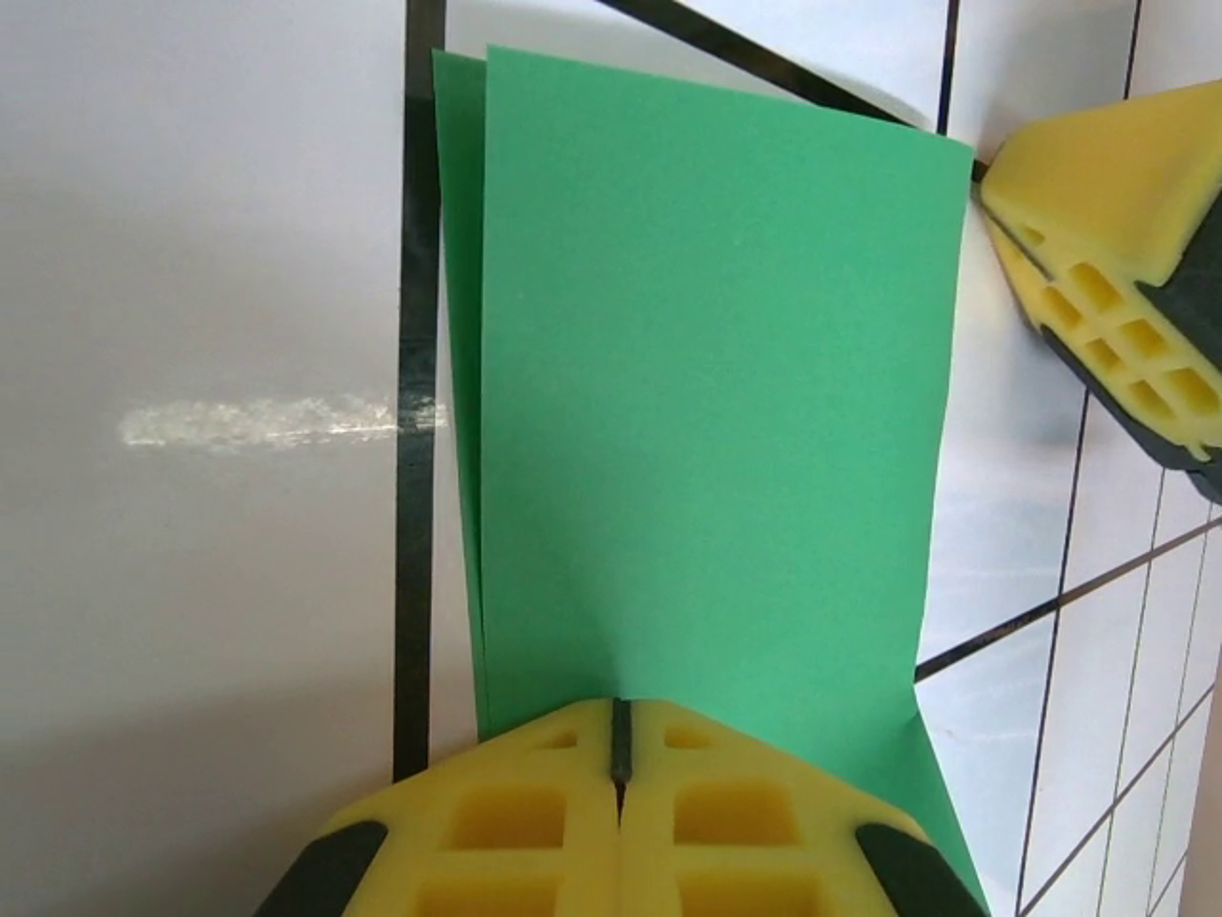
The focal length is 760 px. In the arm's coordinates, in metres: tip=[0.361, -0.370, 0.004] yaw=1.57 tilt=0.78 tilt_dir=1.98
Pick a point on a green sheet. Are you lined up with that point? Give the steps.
Green sheet: pixel (718, 304)
Going straight down, the gripper lands at: (613, 735)
Offset right in the picture ~ 0.016 m
Offset up in the picture ~ 0.053 m
Picture right, in the arm's axes = (cos(yaw), sin(yaw)) = (cos(1.57), sin(1.57)) = (0.001, 1.000)
Picture up, in the arm's axes = (-sin(yaw), cos(yaw)) = (-1.000, 0.001)
Move = offset right * picture right + offset up * picture up = 0.016 * (0.001, 1.000) + 0.053 * (-1.000, 0.001) = (-0.053, 0.016) m
New position = tip + move = (0.361, -0.370) + (-0.053, 0.016) = (0.308, -0.354) m
Length of the move = sqrt((-0.053)**2 + 0.016**2) = 0.055 m
Lined up (within 0.02 m)? 0.055 >= 0.02, so no
